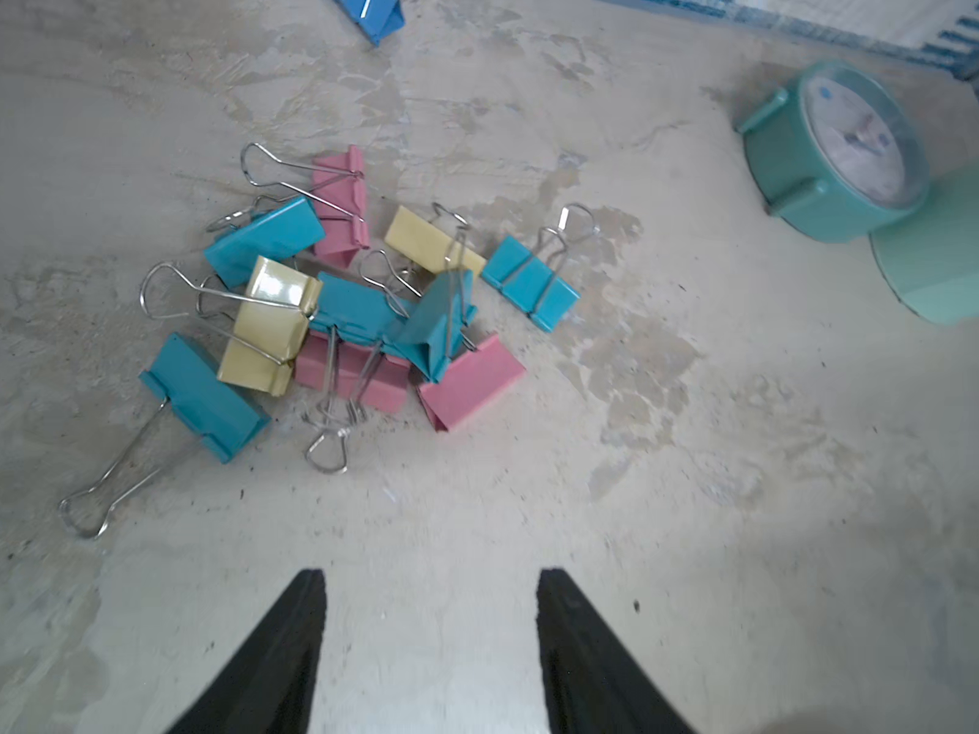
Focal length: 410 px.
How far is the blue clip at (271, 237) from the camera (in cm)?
18.7
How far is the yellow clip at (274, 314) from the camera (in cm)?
16.9
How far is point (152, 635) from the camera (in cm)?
16.2
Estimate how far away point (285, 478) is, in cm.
18.7
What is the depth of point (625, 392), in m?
0.240
